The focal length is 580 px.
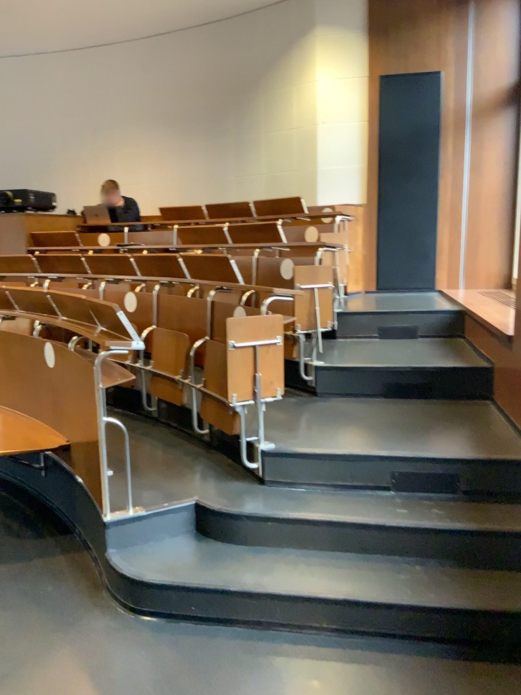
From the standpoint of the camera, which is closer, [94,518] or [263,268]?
[94,518]

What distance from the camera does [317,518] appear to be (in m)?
2.50

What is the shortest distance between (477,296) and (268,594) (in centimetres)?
292

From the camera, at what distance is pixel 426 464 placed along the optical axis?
8.87 ft

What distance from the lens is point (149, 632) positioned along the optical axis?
2.25 m

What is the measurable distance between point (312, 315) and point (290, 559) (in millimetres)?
1518

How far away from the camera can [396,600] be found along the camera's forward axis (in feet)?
7.11

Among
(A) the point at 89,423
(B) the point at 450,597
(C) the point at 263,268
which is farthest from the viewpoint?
(C) the point at 263,268

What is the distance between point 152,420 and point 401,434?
5.41ft

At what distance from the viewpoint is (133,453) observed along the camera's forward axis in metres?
3.26

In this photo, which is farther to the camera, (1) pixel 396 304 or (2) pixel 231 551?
(1) pixel 396 304

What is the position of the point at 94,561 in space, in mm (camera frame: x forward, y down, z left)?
(2742, 1054, 781)

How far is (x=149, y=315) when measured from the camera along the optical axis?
3941 millimetres

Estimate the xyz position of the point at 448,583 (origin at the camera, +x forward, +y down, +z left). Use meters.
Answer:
(2.26, 0.95, -0.74)

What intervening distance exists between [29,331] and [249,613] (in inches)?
82.9

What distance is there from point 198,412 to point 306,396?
0.73 metres

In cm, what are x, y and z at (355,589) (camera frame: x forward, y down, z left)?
(223, 96, -37)

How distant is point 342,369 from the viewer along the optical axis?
3734mm

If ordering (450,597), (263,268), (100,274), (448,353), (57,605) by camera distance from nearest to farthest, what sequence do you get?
(450,597) → (57,605) → (263,268) → (448,353) → (100,274)

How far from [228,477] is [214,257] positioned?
1633 mm

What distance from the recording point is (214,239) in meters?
4.85

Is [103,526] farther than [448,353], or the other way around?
[448,353]

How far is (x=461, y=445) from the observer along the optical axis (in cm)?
289
